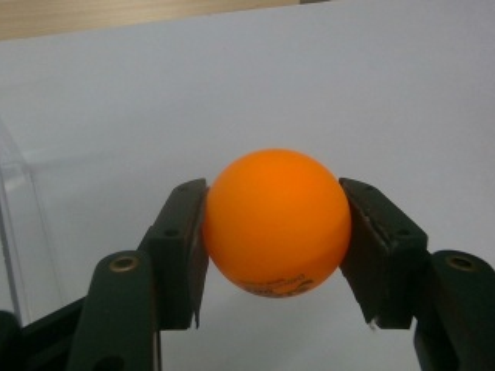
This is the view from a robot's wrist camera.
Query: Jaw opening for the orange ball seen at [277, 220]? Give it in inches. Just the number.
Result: 1.3
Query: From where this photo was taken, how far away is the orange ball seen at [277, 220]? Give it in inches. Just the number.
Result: 2.6
